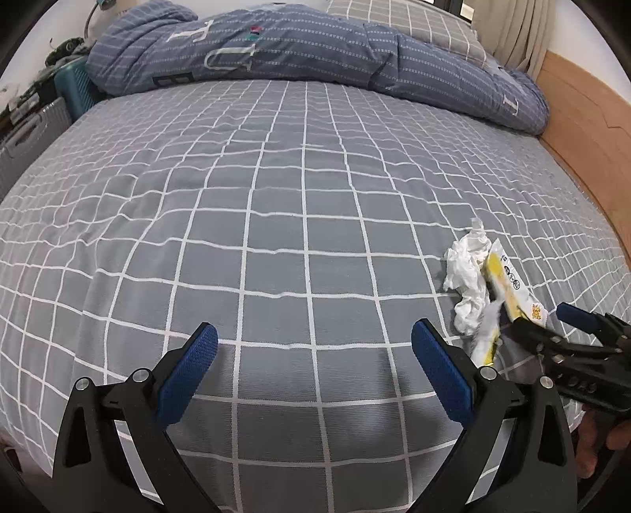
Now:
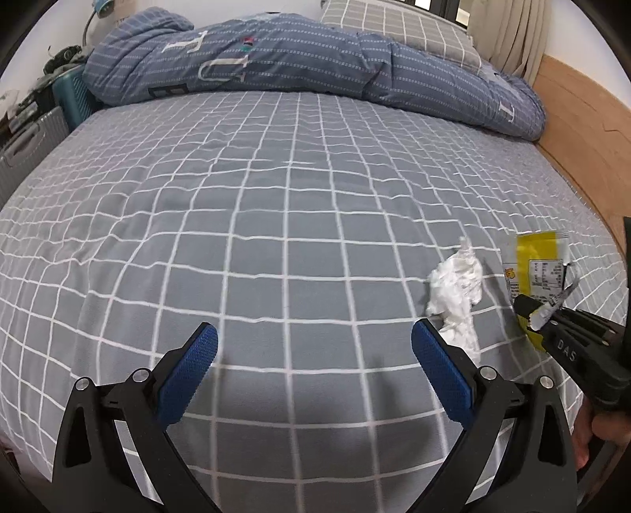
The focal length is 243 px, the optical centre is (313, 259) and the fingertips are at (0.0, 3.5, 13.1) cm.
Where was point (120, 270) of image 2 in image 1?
[131, 248]
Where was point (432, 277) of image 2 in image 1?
[448, 254]
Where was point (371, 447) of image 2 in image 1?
[400, 423]
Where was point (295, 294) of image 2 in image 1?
[316, 269]
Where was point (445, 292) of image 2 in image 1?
[460, 266]
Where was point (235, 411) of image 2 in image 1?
[258, 391]
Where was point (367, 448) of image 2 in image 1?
[395, 425]
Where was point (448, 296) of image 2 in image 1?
[464, 270]
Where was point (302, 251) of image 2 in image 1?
[321, 228]
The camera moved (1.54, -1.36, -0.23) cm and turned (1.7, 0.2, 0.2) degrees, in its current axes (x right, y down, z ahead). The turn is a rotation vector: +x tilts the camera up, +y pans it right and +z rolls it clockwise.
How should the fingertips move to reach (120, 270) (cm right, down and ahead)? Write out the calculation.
In image 1: (131, 248)
Lens distortion: too large to triangulate
Depth by eye ~ 16.2 cm
Right of the camera ~ -16.8 cm
Down from the camera ~ 1.0 cm
Offset = (right, down, depth) - fingertips = (-16.8, 1.0, 16.2) - (0.0, 3.5, 13.1) = (-16.8, -2.5, 3.1) cm
Between the fingers? no
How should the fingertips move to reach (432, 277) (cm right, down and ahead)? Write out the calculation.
In image 1: (448, 254)
Lens distortion: too large to triangulate
Depth by eye ~ 17.7 cm
Right of the camera ~ 9.6 cm
Down from the camera ~ 1.4 cm
Offset = (right, down, depth) - fingertips = (9.6, 1.4, 17.7) - (0.0, 3.5, 13.1) = (9.6, -2.1, 4.6) cm
Between the fingers? no
